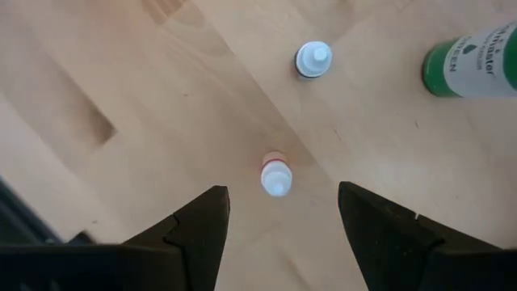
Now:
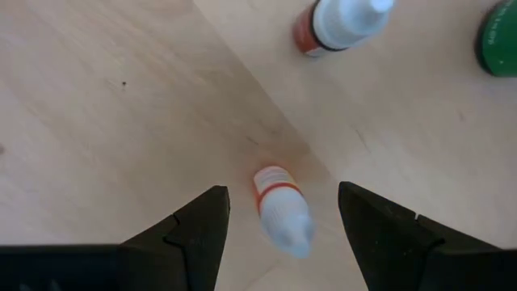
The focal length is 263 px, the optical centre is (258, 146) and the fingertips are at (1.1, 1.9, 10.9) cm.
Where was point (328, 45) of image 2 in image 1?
[306, 75]
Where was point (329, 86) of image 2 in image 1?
[315, 100]
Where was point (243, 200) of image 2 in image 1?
[254, 175]
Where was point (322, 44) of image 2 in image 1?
[302, 74]
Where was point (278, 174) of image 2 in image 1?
[277, 156]
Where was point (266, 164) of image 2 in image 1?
[271, 150]
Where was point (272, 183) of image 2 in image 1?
[271, 160]
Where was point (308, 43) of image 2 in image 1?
[296, 73]
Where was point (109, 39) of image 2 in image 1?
[180, 67]
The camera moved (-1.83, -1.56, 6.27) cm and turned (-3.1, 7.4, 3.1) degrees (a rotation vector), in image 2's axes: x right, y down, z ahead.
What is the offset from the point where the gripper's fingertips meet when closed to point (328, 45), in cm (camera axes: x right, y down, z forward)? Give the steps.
Match in image 1: (306, 75)
Lens distortion: small
Without the rotation = (306, 75) rotated by (3.1, -7.4, -3.1) degrees = (268, 59)
Parallax in x = 268 - 328 = -60 px
Pixels from centre = 268 - 258 = 10 px
Depth = (focal length · move right - pixels from centre · move ahead) / parallax = (263 · (-1.83) - 10 · 6.27) / (-60) = (-481.29 - 62.7) / (-60) = -543.99 / (-60) = 9.1 cm
Right of the camera = (x - centre x) · depth / focal length = (328 - 258) · 9.1 / 263 = 2.4 cm
Down from the camera = (y - centre y) · depth / focal length = (45 - 146) · 9.1 / 263 = -3.5 cm
Offset = (right, down, depth) - fingertips = (2.4, -3.5, 9.1) - (1.1, 1.9, 10.9) = (1.3, -5.4, -1.8) cm
Between the fingers? no
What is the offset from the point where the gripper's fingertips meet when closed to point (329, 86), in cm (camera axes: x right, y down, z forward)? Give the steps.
Match in image 1: (315, 100)
Lens distortion: small
Without the rotation = (315, 100) rotated by (3.1, -7.4, -3.1) degrees = (278, 84)
Parallax in x = 278 - 329 = -51 px
Pixels from centre = 278 - 258 = 20 px
Depth = (focal length · move right - pixels from centre · move ahead) / parallax = (263 · (-1.83) - 20 · 6.27) / (-51) = (-481.29 - 125.4) / (-51) = -606.69 / (-51) = 11.9 cm
Right of the camera = (x - centre x) · depth / focal length = (329 - 258) · 11.9 / 263 = 3.2 cm
Down from the camera = (y - centre y) · depth / focal length = (86 - 146) · 11.9 / 263 = -2.7 cm
Offset = (right, down, depth) - fingertips = (3.2, -2.7, 11.9) - (1.1, 1.9, 10.9) = (2.1, -4.6, 1.0) cm
Between the fingers? no
